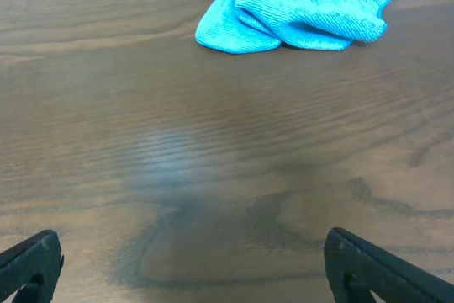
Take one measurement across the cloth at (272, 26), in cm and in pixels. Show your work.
Real span ≈ 16.6 cm
Endpoints: (197, 26), (386, 26)
Apparent span = 386 - 197 = 189 px
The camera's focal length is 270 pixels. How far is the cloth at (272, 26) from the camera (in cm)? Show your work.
Depth = focal length * real span / apparent span = 270 * 16.6 / 189 = 23.7 cm
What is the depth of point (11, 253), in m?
0.07
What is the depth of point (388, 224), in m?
0.18
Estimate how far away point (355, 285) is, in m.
0.08
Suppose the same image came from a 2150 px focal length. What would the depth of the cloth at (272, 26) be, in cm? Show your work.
Depth = focal length * real span / apparent span = 2150 * 16.6 / 189 = 188.8 cm
